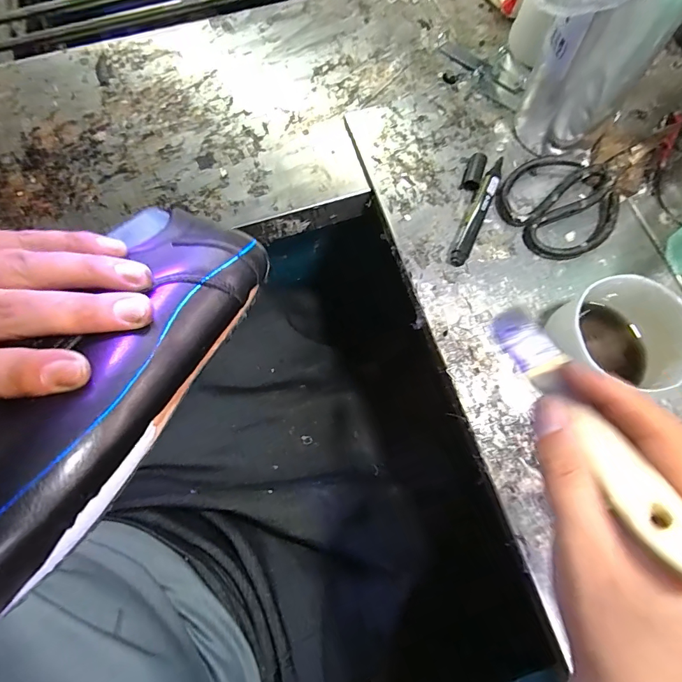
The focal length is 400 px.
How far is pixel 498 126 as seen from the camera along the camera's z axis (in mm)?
426

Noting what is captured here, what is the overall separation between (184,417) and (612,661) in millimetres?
443

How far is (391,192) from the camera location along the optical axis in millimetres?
405

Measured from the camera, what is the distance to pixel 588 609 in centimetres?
15.4

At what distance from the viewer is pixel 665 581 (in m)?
0.143

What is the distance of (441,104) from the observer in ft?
1.425

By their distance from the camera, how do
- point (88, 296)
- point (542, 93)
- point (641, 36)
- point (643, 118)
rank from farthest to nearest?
point (643, 118) → point (542, 93) → point (641, 36) → point (88, 296)

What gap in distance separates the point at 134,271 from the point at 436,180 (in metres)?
0.320

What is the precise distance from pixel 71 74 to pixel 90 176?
15.0cm

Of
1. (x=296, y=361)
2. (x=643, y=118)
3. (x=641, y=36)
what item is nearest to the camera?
(x=641, y=36)

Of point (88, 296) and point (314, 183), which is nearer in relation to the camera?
point (88, 296)

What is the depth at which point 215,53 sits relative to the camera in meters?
0.473

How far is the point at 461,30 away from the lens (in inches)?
18.67

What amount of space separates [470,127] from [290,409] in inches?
15.65

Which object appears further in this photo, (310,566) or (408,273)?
(310,566)

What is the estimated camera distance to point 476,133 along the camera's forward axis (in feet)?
1.393

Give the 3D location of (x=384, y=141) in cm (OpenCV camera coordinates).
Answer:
(4.6, -21.0, 42.1)

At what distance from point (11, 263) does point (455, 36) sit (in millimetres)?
523

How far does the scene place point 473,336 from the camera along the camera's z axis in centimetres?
36.3

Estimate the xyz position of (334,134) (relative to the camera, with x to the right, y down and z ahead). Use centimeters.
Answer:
(-0.7, -22.3, 43.1)

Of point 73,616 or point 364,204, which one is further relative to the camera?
point 364,204

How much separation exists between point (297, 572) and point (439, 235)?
0.390 m

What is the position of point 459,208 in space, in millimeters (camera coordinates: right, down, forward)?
(118, -132, 398)
